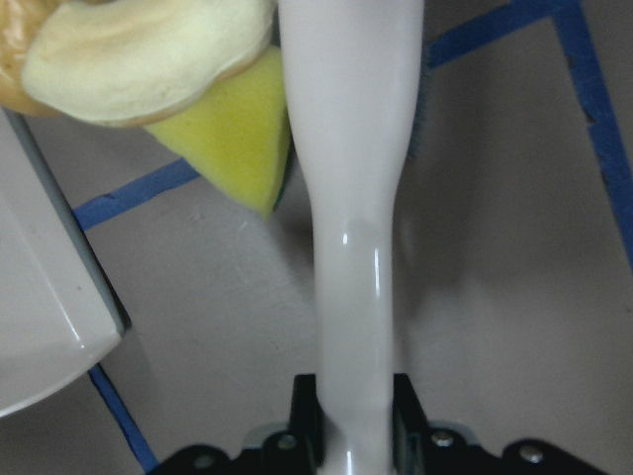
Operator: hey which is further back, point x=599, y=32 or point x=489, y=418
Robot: point x=489, y=418
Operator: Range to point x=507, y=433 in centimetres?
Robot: about 20.0 cm
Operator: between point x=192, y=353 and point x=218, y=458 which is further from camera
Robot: point x=192, y=353
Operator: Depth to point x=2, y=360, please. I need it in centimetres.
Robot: about 21.4 cm
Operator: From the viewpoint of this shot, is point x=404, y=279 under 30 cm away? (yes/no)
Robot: yes
